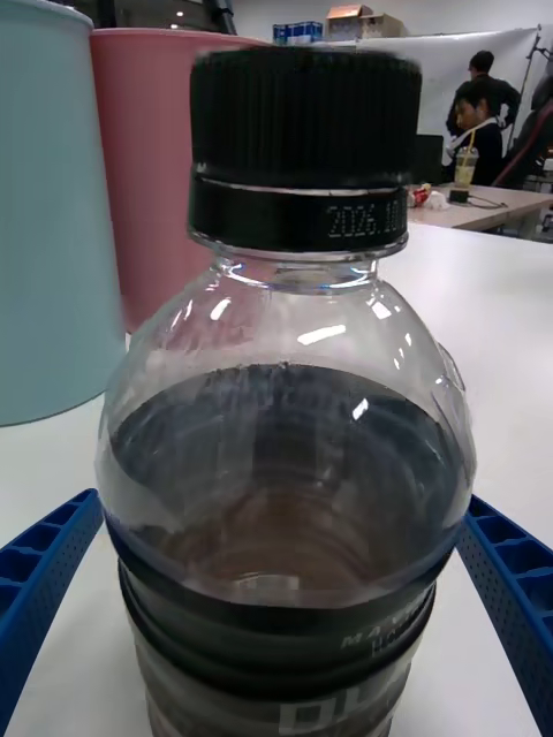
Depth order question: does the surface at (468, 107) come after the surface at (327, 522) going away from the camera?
Yep
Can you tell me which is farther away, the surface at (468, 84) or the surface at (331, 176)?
The surface at (468, 84)
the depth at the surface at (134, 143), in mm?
Approximately 311mm
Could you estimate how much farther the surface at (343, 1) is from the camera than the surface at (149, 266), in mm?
Approximately 5705mm
